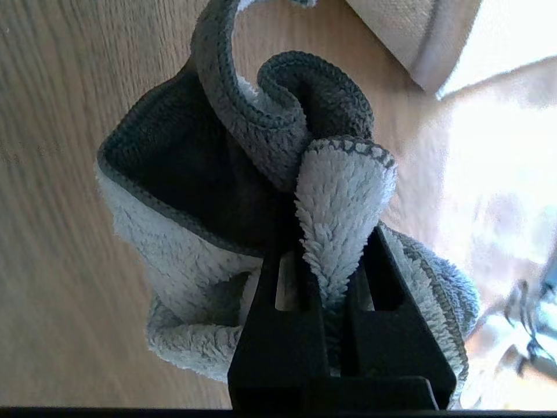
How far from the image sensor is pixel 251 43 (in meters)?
0.25

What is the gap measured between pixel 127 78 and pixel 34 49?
4.5cm

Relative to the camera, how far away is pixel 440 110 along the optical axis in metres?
0.43

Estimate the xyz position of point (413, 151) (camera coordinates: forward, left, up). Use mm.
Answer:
(427, -155, 65)

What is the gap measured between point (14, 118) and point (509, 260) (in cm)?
91.1

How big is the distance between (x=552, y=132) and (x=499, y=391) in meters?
0.87

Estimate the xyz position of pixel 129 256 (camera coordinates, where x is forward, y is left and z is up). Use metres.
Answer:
(0.246, 0.096, -0.031)

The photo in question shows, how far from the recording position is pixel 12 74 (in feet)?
0.59

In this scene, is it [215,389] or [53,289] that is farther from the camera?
[215,389]

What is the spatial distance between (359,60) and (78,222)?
0.25 meters

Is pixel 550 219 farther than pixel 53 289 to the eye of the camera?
Yes

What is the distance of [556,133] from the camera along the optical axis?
71.2 cm

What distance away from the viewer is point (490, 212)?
2.127 feet

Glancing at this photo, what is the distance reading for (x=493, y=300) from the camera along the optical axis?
83.1 centimetres

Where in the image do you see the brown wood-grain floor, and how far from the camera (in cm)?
(21, 204), 20.0 cm

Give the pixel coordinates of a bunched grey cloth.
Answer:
(194, 173)

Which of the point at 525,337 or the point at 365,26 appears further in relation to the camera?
the point at 525,337

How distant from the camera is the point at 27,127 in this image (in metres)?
0.19

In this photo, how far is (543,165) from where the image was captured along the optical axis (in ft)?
2.42
